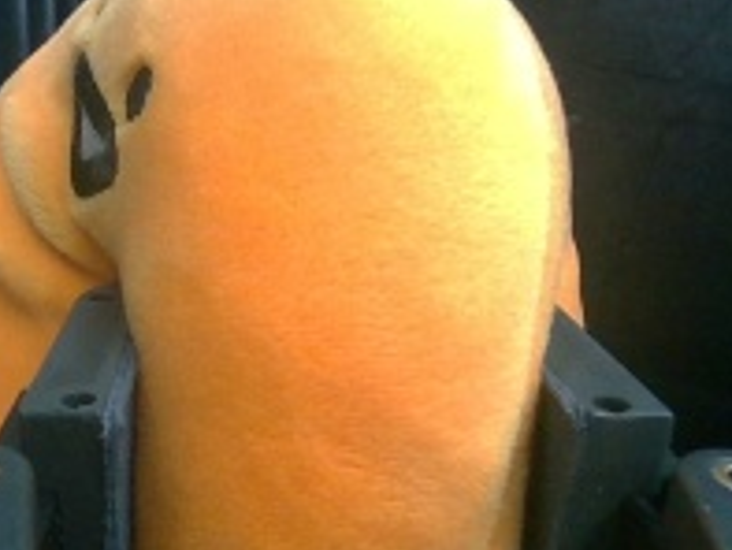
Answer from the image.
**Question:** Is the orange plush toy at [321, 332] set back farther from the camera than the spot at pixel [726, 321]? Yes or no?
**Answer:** no

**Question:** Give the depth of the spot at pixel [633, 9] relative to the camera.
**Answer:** About 48.7 in.

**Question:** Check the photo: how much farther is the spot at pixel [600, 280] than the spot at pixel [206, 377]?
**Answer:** Depth difference is 50.5 in.

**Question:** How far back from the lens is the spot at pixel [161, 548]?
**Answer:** The spot at pixel [161, 548] sits about 3.2 in away.

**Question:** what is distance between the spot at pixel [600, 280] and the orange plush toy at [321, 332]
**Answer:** Around 52.6 in.

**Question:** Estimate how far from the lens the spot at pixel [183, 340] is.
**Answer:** Approximately 3.1 in.

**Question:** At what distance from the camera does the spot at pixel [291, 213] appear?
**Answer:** Depth: 3.1 in.

